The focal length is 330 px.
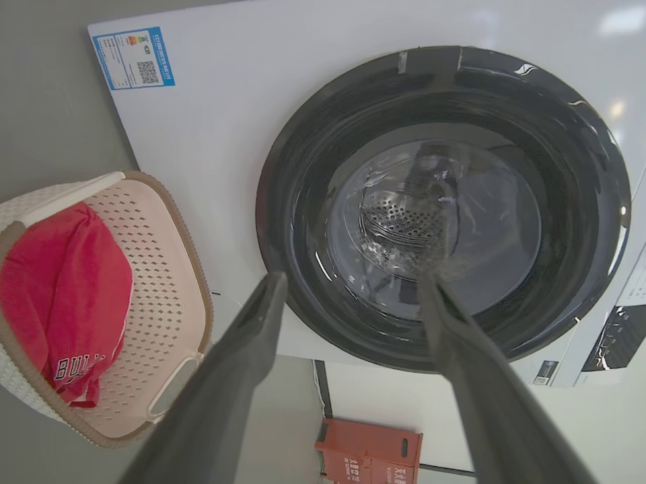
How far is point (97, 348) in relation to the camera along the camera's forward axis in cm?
43.6

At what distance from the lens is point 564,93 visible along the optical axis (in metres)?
0.314

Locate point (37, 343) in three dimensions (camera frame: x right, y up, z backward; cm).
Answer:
(-29.0, -10.3, -35.5)

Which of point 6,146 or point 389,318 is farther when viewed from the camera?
point 389,318

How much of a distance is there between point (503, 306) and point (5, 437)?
0.666m

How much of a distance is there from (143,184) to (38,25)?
233 millimetres

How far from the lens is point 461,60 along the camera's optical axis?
32.5 centimetres

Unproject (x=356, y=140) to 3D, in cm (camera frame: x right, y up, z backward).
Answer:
(4.3, 13.0, -41.5)

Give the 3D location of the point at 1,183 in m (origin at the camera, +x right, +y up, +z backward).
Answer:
(-0.360, 0.066, -0.387)

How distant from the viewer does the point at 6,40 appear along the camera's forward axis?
1.237 feet

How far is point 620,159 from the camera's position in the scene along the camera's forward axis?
12.65 inches

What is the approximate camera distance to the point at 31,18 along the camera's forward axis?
401 millimetres

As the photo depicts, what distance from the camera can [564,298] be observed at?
0.420 m

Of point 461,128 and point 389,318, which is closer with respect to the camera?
point 461,128

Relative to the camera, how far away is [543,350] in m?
0.520

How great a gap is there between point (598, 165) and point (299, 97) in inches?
14.12

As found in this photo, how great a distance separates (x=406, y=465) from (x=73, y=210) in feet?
5.366

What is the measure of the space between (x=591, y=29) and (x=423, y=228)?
0.303 meters

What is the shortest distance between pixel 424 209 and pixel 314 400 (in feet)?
4.183

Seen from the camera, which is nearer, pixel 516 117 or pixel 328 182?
pixel 516 117

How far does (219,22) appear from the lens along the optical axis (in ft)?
1.307
